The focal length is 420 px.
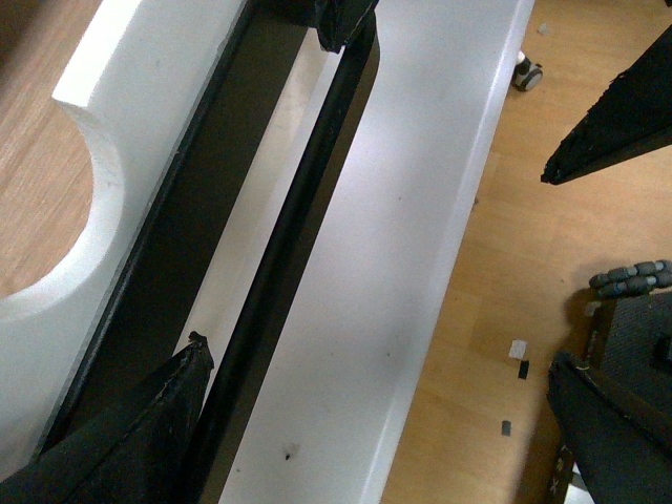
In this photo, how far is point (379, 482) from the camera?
0.215m

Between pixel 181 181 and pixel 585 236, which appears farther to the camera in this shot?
pixel 585 236

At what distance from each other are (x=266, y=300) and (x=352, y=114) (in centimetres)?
5.4

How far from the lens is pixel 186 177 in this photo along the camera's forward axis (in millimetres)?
95

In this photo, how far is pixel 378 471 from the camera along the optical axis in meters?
0.215

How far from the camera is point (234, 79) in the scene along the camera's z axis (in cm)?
10.2

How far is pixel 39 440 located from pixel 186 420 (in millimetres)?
29

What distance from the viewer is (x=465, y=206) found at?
0.249m

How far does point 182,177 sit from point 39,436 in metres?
0.061

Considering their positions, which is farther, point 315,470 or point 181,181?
point 315,470

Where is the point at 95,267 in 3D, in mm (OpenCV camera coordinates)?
(-49, 2, 84)

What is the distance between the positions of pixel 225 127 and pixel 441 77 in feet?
0.717

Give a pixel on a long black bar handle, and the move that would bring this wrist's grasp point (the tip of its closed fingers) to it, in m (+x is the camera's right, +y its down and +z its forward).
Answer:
[294, 230], offset (-0.019, -0.028, -0.001)

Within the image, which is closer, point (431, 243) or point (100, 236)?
point (100, 236)

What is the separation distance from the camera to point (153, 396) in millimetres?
78

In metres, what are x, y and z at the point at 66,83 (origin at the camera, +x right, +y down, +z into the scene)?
(-0.046, -0.030, 0.071)

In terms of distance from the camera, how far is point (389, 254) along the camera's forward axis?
0.250m

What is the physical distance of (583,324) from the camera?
0.867 metres

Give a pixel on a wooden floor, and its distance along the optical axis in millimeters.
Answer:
(515, 294), 902 millimeters
